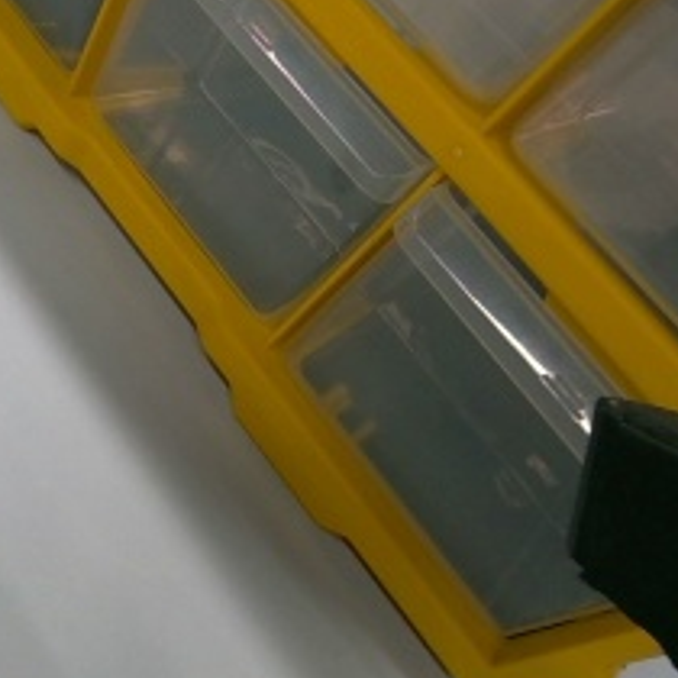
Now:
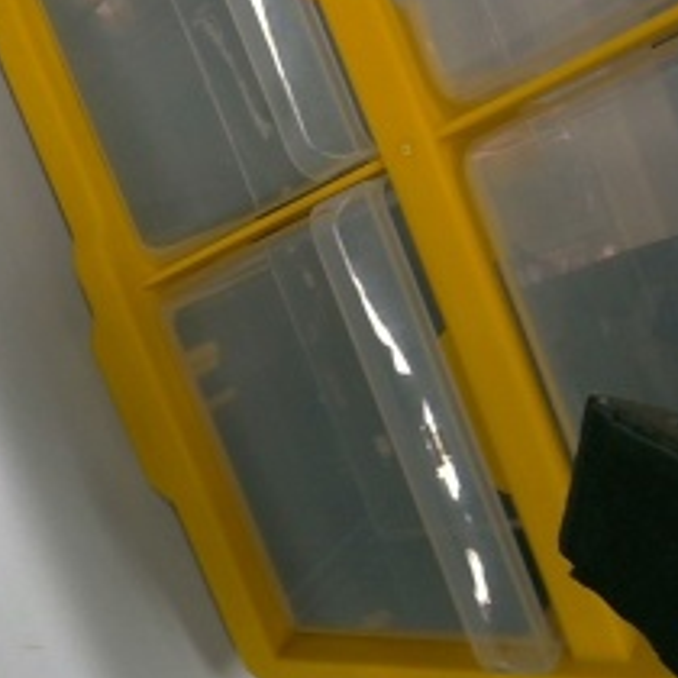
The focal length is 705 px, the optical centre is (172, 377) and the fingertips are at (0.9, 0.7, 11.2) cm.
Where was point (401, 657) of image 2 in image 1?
[619, 626]
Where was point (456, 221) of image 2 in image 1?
[525, 196]
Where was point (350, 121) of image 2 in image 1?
[402, 145]
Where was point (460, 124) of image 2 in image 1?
[497, 116]
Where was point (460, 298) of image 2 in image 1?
[558, 269]
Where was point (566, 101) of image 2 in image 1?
[589, 69]
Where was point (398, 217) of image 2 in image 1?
[472, 210]
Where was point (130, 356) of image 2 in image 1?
[271, 412]
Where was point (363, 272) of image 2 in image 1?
[455, 265]
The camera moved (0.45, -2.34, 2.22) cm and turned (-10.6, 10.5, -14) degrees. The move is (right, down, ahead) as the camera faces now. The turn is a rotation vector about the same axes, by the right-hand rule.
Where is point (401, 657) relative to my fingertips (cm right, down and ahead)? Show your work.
In image 1: (619, 626)
Lens distortion: small
Without the rotation = (619, 626) rotated by (10.6, -10.5, 14) degrees = (391, 545)
Disparity in y = 545 - 657 = -112 px
Pixels from centre = 545 - 377 = 168 px
Depth = (focal length × move down - pixels from centre × move ahead) / disparity = (705 × (-2.34) - 168 × 2.22) / (-112) = (-1649.7 - 372.96) / (-112) = -2022.66 / (-112) = 18.1 cm
Right of the camera = (x - centre x) × depth / focal length = (401 - 172) × 18.1 / 705 = 5.9 cm
Down from the camera = (y - centre y) × depth / focal length = (657 - 377) × 18.1 / 705 = 7.2 cm
From the fingertips = (right, down, depth) - fingertips = (5.9, 7.2, 18.1) - (0.9, 0.7, 11.2) = (5.0, 6.5, 6.9) cm
Is that point where the fingertips would close? no
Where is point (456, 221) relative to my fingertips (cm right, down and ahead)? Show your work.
In image 1: (525, 196)
Lens distortion: small
Without the rotation = (525, 196) rotated by (10.6, -10.5, 14) degrees = (437, 146)
Disparity in y = 146 - 221 = -75 px
Pixels from centre = 146 - 377 = -231 px
Depth = (focal length × move down - pixels from centre × move ahead) / disparity = (705 × (-2.34) - (-231) × 2.22) / (-75) = (-1649.7 - (-512.82)) / (-75) = -1136.88 / (-75) = 15.2 cm
Right of the camera = (x - centre x) × depth / focal length = (456 - 172) × 15.2 / 705 = 6.1 cm
Down from the camera = (y - centre y) × depth / focal length = (221 - 377) × 15.2 / 705 = -3.4 cm
From the fingertips = (right, down, depth) - fingertips = (6.1, -3.4, 15.2) - (0.9, 0.7, 11.2) = (5.2, -4.1, 4.0) cm
Is that point where the fingertips would close? no
